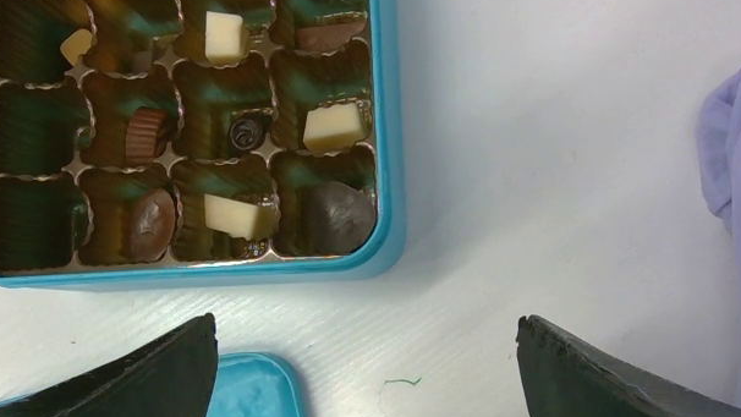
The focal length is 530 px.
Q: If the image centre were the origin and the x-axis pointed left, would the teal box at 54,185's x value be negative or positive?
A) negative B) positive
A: B
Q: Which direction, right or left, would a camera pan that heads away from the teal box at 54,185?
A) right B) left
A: A
